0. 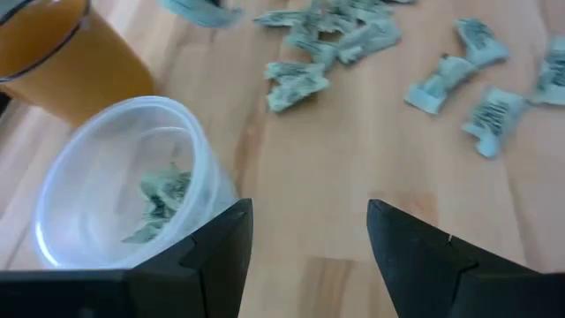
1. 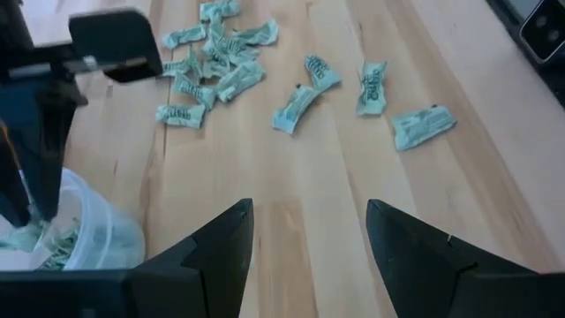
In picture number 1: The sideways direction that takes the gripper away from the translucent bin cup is right.
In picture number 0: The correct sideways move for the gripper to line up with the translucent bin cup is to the left.
